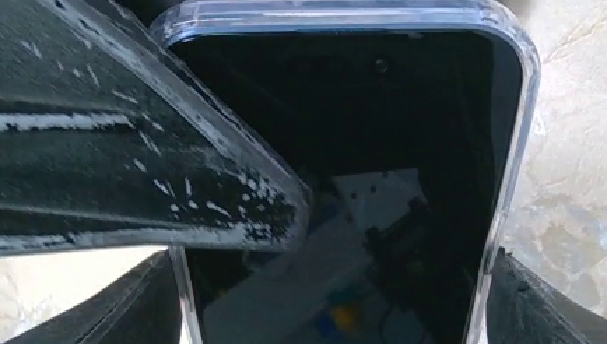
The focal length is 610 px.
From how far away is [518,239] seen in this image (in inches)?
11.65

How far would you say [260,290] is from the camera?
142 mm

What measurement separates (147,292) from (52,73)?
45mm

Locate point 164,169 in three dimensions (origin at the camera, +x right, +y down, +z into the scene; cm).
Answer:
(-2.4, 0.0, 10.6)

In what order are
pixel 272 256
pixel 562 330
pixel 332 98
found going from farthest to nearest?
pixel 272 256 > pixel 332 98 > pixel 562 330

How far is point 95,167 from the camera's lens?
4.21 inches

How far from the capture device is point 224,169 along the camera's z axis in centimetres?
10.6

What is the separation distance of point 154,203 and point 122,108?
0.018 meters

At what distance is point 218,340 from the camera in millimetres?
152

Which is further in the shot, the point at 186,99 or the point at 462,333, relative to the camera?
the point at 462,333

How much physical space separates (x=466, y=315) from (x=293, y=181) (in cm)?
6.7

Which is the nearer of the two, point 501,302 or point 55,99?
point 55,99

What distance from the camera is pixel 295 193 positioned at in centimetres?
11.0

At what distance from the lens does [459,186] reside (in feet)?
0.416

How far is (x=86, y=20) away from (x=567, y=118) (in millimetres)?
255

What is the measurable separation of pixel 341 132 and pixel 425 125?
16mm

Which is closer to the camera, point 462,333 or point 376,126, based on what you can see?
point 376,126

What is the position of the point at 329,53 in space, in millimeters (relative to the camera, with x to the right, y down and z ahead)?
(5, -21, 108)

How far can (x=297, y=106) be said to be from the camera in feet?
0.377

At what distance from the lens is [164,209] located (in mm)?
109

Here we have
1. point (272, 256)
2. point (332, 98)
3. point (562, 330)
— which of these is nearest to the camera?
point (562, 330)

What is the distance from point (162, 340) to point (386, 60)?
0.073 metres

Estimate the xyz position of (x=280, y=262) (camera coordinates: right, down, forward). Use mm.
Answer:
(-5, 21, 138)
